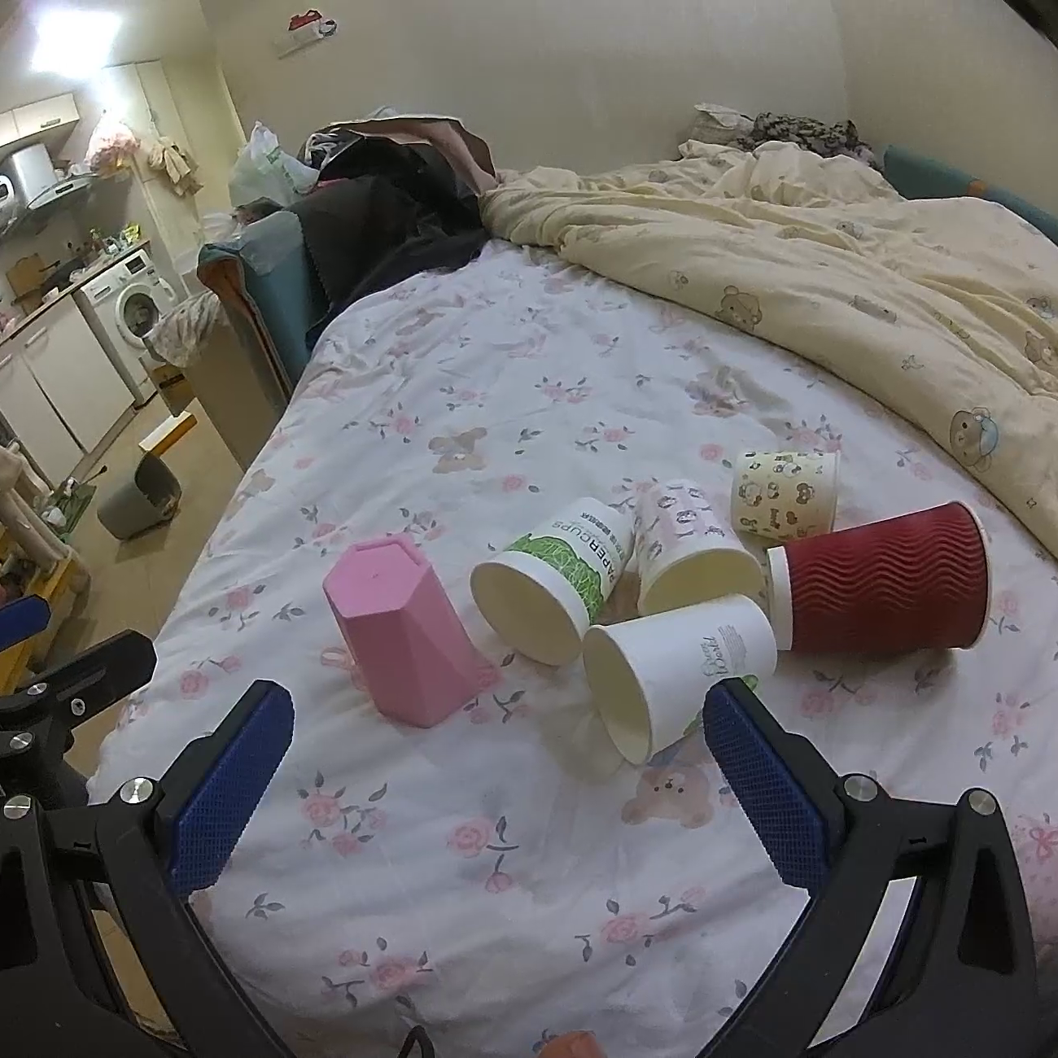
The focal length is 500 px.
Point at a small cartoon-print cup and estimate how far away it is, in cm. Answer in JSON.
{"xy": [787, 493], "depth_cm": 26.9}
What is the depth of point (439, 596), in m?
0.23
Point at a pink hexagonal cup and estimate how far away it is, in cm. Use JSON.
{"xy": [404, 636], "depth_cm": 21.8}
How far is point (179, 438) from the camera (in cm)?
171.3
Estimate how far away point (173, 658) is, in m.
0.29
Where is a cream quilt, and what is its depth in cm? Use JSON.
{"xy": [885, 269], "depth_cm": 41.5}
